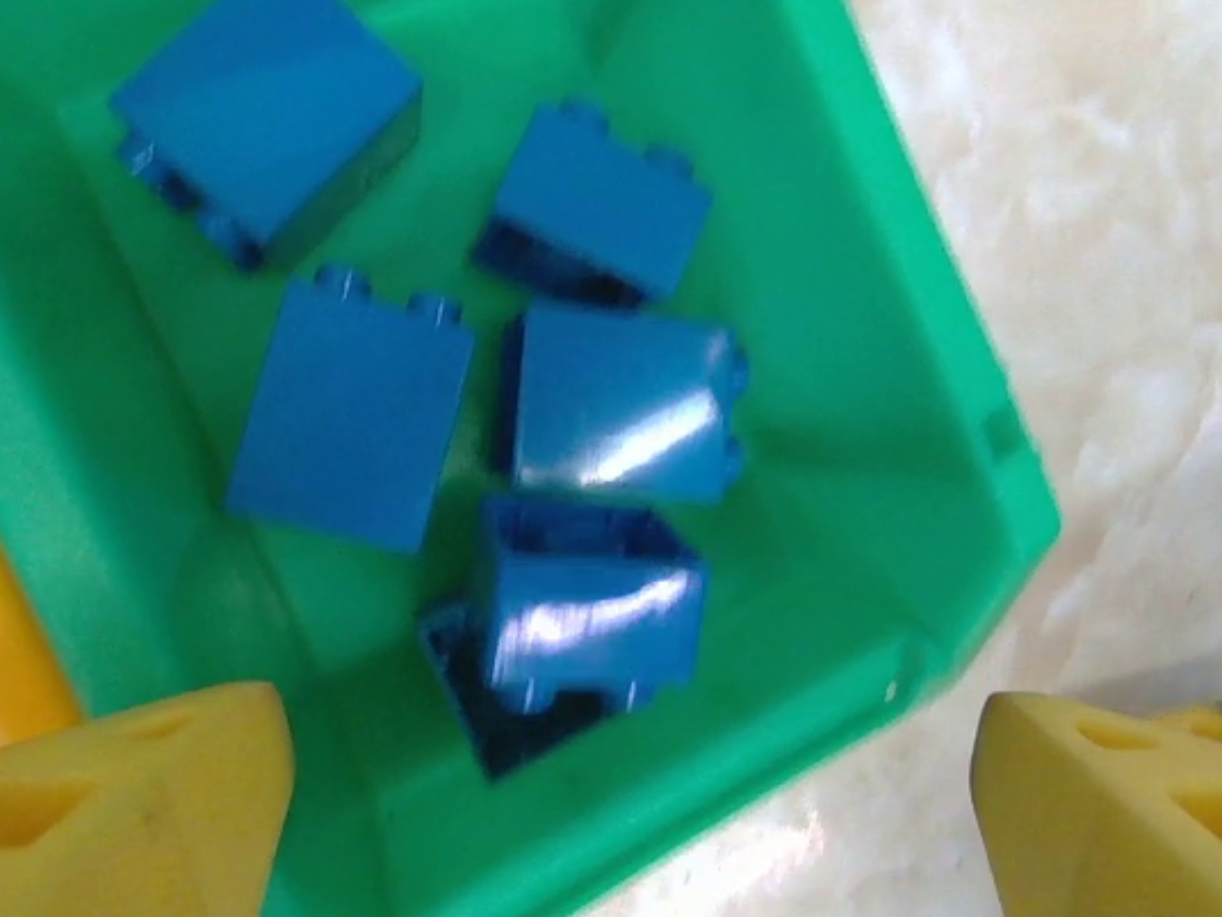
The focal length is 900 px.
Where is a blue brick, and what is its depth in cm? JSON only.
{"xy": [598, 217], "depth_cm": 13.9}
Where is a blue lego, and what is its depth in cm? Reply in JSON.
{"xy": [267, 115], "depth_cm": 14.2}
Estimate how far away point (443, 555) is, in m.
0.179
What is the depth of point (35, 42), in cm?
14.0
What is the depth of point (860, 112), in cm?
12.0
